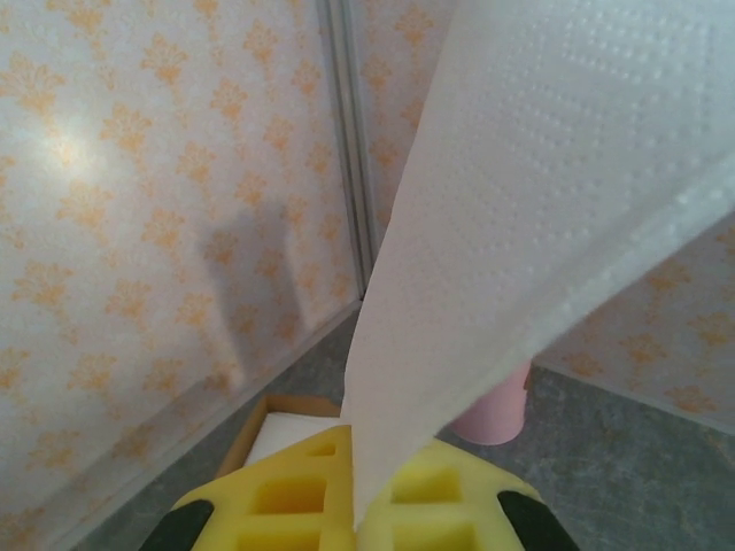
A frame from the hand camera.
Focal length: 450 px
Give the 3D distance separating the spot at pixel (234, 253) and the spot at pixel (392, 321).
[A] 61.3 cm
[B] 28.3 cm
Answer:
[A]
Give the 3D distance separating the spot at pixel (191, 404) and the spot at pixel (686, 379).
[A] 35.0 cm
[B] 70.3 cm
Answer:
[B]
Give the 3D distance separating the spot at pixel (565, 409) and the spot at pixel (716, 378).
[A] 20.1 cm
[B] 39.5 cm
[C] 77.7 cm
[D] 10.2 cm
Answer:
[A]
Give me the depth of the spot at pixel (392, 321).
[A] 14.3 cm
[B] 7.6 cm
Answer:
[B]
Compare the depth of the spot at pixel (234, 253) and the spot at pixel (639, 455); which is closer to the camera?
[A] the spot at pixel (639, 455)
[B] the spot at pixel (234, 253)
Answer:
[A]
At what distance from the camera does the spot at pixel (565, 409) appear?
[A] 60.7 cm
[B] 106.2 cm
Answer:
[A]
